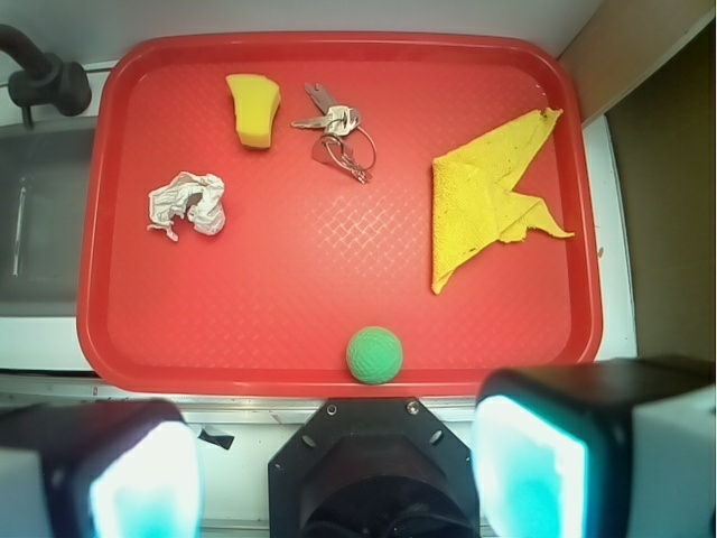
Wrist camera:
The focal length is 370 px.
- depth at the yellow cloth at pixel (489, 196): 28.3 centimeters
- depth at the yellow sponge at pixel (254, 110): 28.2 centimeters
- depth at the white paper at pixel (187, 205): 28.8 centimeters
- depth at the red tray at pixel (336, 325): 29.1 centimeters
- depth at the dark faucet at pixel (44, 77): 27.3 centimeters
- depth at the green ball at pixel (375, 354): 26.1 centimeters
